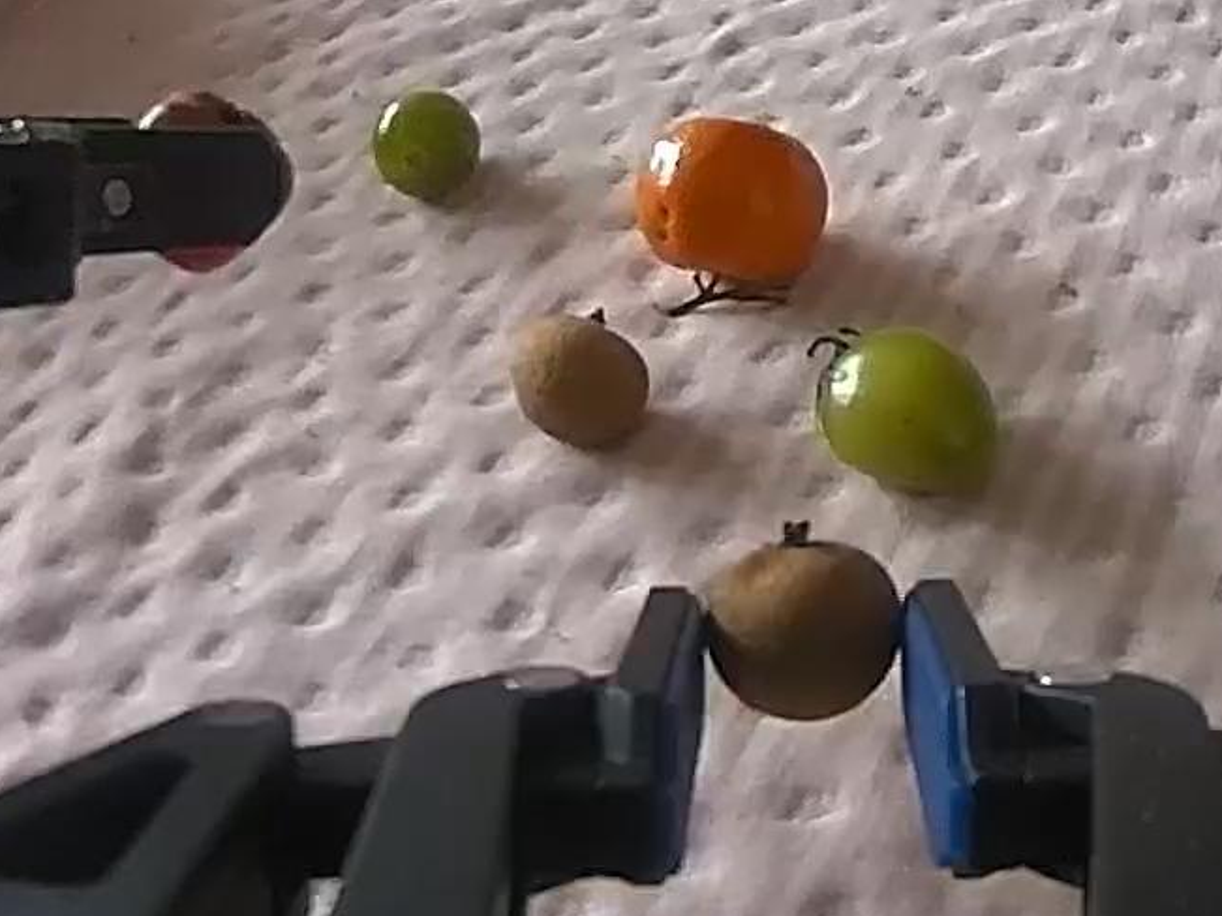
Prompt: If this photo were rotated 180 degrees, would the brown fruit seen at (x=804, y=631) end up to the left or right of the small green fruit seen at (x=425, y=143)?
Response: Left

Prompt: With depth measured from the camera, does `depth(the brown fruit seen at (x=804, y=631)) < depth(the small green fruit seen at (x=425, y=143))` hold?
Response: Yes

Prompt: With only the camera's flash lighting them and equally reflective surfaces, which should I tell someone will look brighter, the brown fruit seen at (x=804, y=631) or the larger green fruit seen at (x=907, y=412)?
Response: The brown fruit

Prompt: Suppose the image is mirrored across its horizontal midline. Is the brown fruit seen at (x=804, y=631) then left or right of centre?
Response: Right

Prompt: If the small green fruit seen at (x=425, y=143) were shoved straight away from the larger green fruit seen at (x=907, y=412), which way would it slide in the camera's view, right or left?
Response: Left

